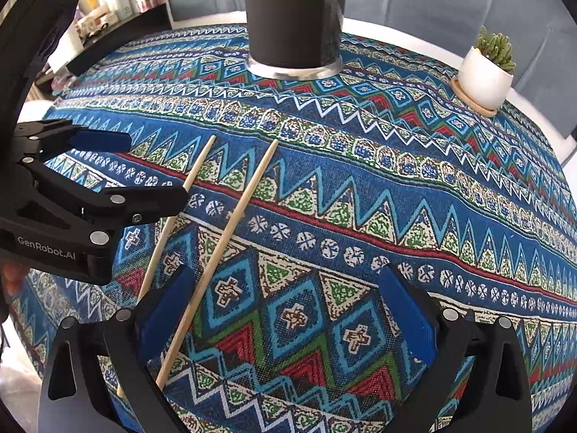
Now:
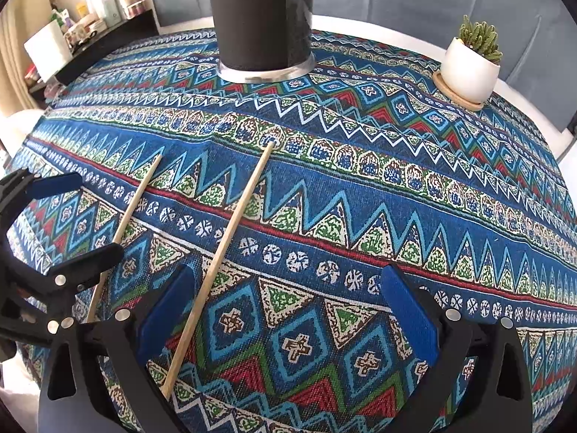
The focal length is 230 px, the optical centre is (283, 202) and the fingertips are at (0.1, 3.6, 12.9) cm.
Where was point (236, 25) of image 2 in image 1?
[272, 23]
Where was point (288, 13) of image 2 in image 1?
[324, 14]
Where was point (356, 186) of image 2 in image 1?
[398, 186]
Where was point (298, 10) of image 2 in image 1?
[332, 12]
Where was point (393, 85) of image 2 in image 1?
[418, 90]
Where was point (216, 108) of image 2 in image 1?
[255, 101]
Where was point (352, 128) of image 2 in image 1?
[388, 129]
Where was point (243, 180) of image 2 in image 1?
[294, 175]
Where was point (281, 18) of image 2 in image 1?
[317, 19]
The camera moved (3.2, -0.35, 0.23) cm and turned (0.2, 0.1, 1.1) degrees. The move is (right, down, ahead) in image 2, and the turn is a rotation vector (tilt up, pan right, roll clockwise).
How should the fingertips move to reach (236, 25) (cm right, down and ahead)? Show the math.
Same point in image 1: (272, 23)
Lens distortion: too large to triangulate
Depth ≈ 16.5 cm
Right of the camera ≈ -4.4 cm
Down from the camera ≈ -16.7 cm
From the fingertips = (right, down, depth) − fingertips = (-4.4, -16.7, 16.5) − (0.1, 3.6, 12.9) = (-4.5, -20.3, 3.6) cm
Between the fingers? no
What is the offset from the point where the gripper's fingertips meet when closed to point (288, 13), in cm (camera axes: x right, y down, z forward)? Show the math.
Same point in image 1: (324, 14)
Lens distortion: too large to triangulate
Depth ≈ 15.6 cm
Right of the camera ≈ 0.4 cm
Down from the camera ≈ -17.2 cm
From the fingertips = (right, down, depth) − fingertips = (0.4, -17.2, 15.6) − (0.1, 3.6, 12.9) = (0.3, -20.8, 2.7) cm
Between the fingers? no
